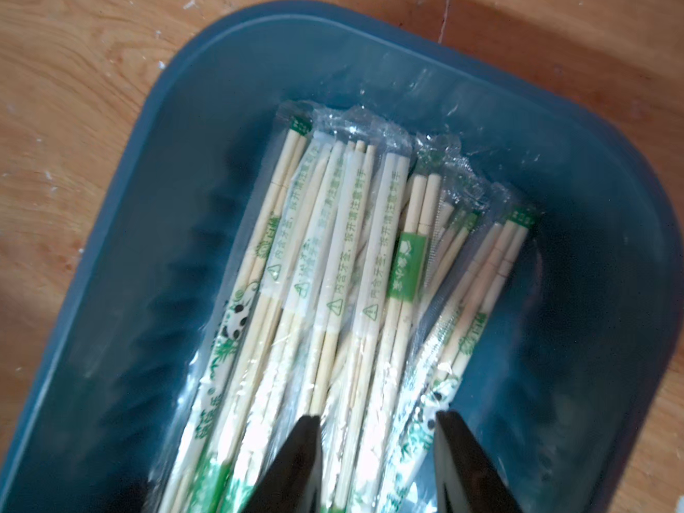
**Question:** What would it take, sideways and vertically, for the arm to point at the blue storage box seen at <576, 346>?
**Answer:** 6.9 cm right, 0.0 cm up

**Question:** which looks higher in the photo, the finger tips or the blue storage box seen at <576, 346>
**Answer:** the blue storage box seen at <576, 346>

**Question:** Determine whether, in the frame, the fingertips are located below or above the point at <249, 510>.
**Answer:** above

